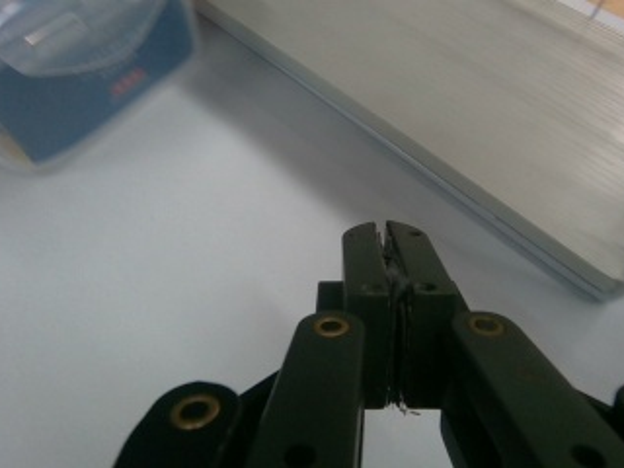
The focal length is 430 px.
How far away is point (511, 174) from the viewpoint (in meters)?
0.180

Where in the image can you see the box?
(49, 67)

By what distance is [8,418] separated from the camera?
0.486 feet

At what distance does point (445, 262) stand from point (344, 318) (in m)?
0.112

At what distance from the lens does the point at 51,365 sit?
157mm

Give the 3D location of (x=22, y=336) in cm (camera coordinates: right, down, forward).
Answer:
(-10.5, 3.7, 16.2)

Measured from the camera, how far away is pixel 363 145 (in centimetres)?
20.7

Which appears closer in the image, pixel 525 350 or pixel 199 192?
pixel 525 350

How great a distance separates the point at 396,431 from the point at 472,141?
12.8cm

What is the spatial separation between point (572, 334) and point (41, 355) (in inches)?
7.81

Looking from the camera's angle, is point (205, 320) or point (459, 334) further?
point (205, 320)

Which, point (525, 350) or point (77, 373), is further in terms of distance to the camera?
point (77, 373)

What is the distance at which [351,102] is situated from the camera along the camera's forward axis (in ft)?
0.671

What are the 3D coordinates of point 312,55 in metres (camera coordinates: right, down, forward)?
(0.001, -0.092, 0.219)

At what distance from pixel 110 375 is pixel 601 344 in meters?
0.184

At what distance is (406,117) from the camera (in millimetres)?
197

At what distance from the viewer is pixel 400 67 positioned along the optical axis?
0.708ft

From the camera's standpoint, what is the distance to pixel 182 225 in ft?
0.608
